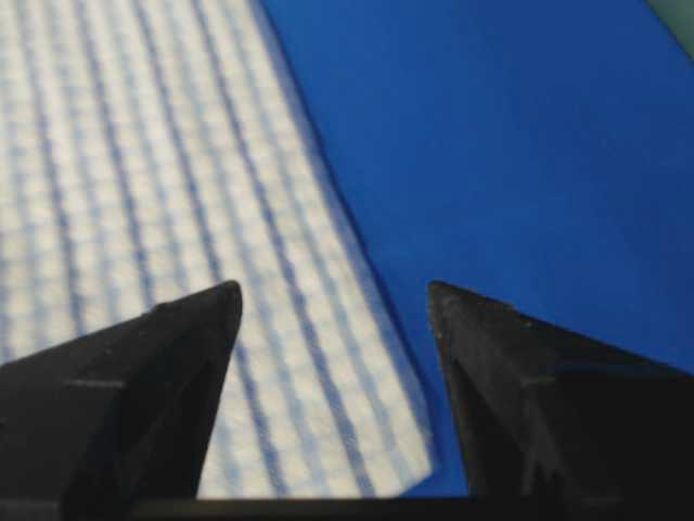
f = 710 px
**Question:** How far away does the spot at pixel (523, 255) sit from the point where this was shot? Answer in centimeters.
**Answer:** Its depth is about 28.1 centimeters.

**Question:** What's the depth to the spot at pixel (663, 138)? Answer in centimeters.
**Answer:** Roughly 31.4 centimeters from the viewpoint.

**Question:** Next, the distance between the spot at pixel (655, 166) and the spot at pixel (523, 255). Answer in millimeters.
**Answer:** Looks like 79 millimeters.

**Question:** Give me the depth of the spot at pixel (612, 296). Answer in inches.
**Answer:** It's 10.8 inches away.

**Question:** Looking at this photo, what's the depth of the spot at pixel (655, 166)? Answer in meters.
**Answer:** It's roughly 0.306 meters from the lens.

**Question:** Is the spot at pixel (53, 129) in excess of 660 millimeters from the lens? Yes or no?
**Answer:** no

